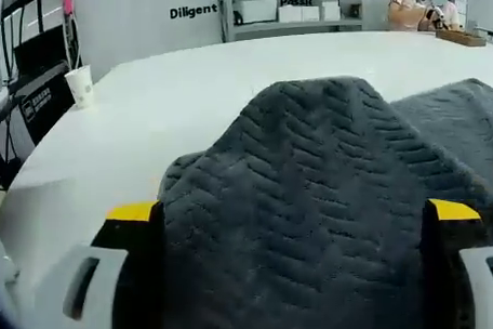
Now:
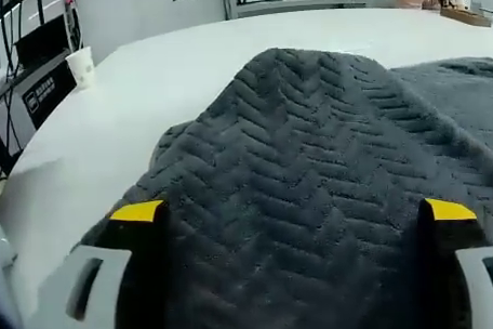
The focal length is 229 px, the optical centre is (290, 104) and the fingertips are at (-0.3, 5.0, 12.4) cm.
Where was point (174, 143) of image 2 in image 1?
[183, 176]
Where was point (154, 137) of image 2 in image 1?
[156, 163]
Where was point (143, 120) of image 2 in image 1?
[144, 142]
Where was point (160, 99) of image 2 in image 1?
[160, 124]
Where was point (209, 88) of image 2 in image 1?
[209, 110]
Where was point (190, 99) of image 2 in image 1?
[193, 123]
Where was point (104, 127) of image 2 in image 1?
[105, 149]
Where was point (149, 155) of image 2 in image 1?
[157, 183]
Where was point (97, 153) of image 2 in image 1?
[100, 175]
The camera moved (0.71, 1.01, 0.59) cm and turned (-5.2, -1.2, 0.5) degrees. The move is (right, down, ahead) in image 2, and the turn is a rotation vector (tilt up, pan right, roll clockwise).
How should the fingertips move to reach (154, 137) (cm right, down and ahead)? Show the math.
In image 1: (156, 163)
Lens distortion: large, but it mostly cancels out here
Without the rotation = (156, 163) rotated by (5.2, 1.2, -0.5) degrees = (165, 142)
Disparity in x = 165 - 154 = 11 px
Pixels from centre = 165 - 290 = -125 px
Depth = (focal length * move right - pixels from centre * move ahead) / disparity = (229 * 0.71 - (-125) * 0.59) / 11 = (162.59 - (-73.75)) / 11 = 236.34 / 11 = 21.5 cm
Right of the camera ≈ -14.8 cm
Down from the camera ≈ 3.7 cm
Offset = (right, down, depth) - fingertips = (-14.8, 3.7, 21.5) - (-0.3, 5.0, 12.4) = (-14.5, -1.3, 9.1) cm
Between the fingers? no
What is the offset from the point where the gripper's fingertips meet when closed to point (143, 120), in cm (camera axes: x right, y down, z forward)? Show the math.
In image 1: (144, 142)
Lens distortion: too large to triangulate
Estimated depth ≈ 23.7 cm
Right of the camera ≈ -18.0 cm
Down from the camera ≈ 2.0 cm
Offset = (right, down, depth) - fingertips = (-18.0, 2.0, 23.7) - (-0.3, 5.0, 12.4) = (-17.7, -3.0, 11.3) cm
Between the fingers? no
